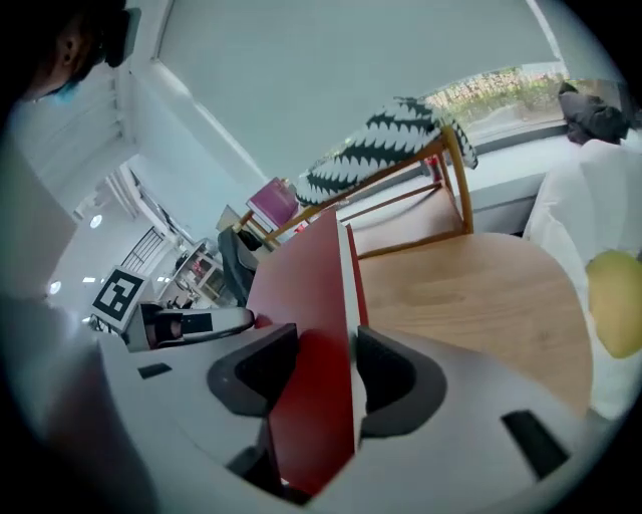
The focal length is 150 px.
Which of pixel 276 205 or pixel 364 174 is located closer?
pixel 364 174

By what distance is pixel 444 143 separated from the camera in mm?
190

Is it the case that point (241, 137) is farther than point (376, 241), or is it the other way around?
point (241, 137)

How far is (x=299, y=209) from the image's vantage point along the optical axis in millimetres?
561

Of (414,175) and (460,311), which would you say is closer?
(460,311)

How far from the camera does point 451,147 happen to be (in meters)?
0.19

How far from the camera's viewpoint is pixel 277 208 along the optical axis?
58.7 cm

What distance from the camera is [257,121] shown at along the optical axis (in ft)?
2.24

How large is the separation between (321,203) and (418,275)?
28.3cm

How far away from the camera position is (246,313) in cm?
15.4

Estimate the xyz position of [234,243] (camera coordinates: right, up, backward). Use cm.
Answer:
(-51.9, 5.5, -78.0)

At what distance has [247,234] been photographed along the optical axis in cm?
93.8

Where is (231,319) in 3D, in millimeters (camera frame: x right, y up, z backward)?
(-103, -72, -141)

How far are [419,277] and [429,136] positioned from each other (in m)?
0.28

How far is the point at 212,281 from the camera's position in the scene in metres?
2.37

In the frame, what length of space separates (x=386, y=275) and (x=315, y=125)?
30.27 inches

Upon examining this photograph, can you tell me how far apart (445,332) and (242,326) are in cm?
30.9
